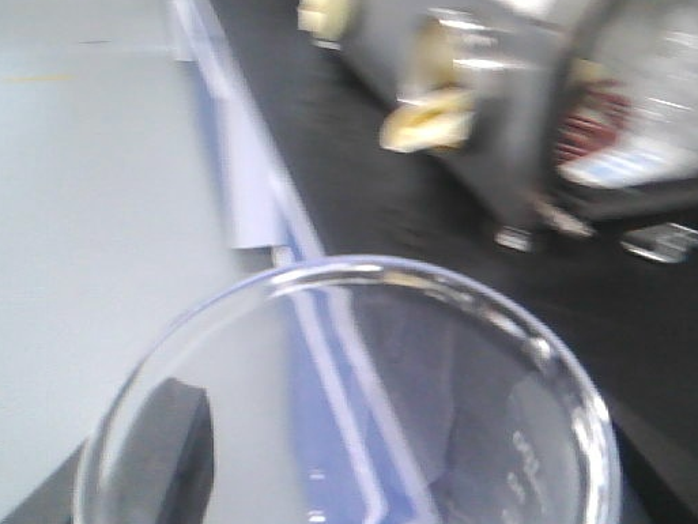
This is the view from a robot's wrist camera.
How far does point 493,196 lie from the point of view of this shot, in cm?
68.3
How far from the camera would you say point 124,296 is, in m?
1.786
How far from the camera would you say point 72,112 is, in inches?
104.3
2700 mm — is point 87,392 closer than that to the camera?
Yes.
